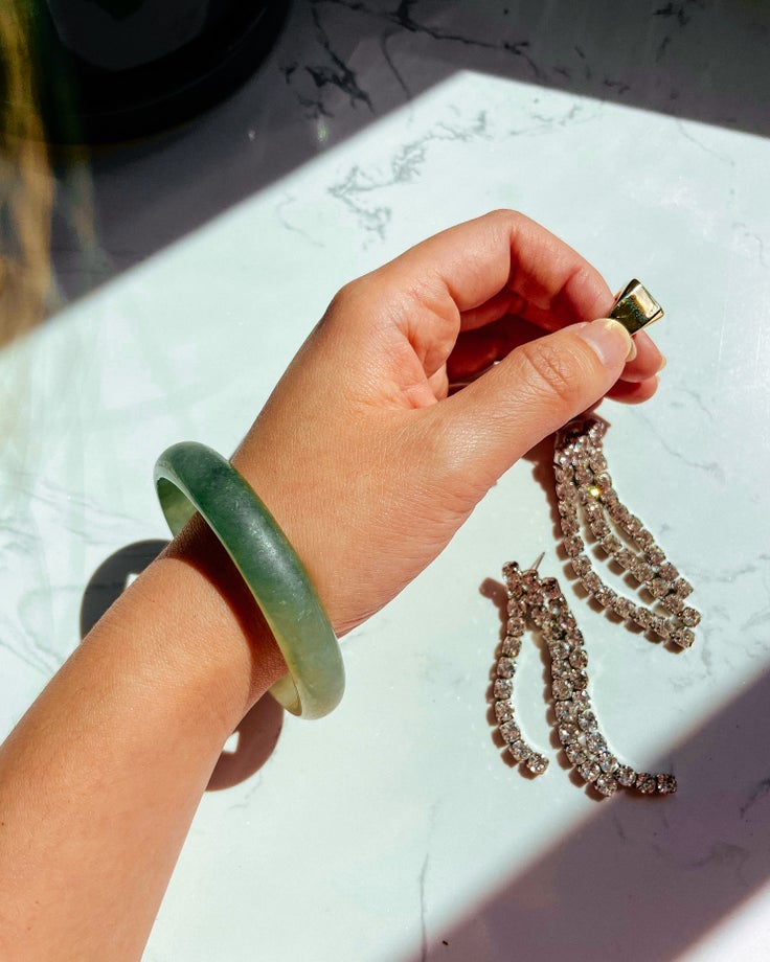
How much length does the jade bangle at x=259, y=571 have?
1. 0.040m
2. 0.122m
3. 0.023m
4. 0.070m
4.
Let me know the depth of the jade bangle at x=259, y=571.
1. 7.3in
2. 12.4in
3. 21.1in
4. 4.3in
2.
